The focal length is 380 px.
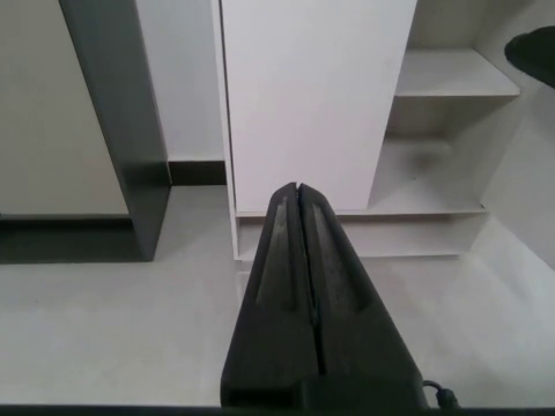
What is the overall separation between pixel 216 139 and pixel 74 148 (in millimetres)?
393

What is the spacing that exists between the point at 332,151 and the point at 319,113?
0.081 meters

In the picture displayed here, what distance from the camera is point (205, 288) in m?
0.821

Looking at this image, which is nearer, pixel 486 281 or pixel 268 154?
pixel 268 154

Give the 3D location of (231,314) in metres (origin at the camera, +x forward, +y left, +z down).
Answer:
(0.772, 0.094, 0.220)

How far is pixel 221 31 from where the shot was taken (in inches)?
21.42

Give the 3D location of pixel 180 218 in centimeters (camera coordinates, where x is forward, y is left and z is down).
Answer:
(97.4, 25.1, 2.8)

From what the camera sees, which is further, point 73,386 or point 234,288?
point 234,288

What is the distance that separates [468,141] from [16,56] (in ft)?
2.889

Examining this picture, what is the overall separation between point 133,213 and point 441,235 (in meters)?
0.697

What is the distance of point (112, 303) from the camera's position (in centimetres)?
78.6

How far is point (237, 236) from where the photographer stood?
2.739 feet

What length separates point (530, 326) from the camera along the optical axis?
78.0 cm

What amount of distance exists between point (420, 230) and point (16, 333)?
2.957 ft

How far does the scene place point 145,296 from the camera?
0.800 metres

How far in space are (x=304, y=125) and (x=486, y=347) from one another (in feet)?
1.842

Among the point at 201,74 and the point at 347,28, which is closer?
the point at 347,28

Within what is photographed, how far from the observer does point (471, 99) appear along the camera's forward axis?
84.8 centimetres

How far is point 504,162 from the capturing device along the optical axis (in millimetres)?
730

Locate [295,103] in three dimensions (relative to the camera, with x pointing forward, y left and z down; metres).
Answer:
(0.625, -0.029, -0.172)

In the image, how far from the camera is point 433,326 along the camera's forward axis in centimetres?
77.5
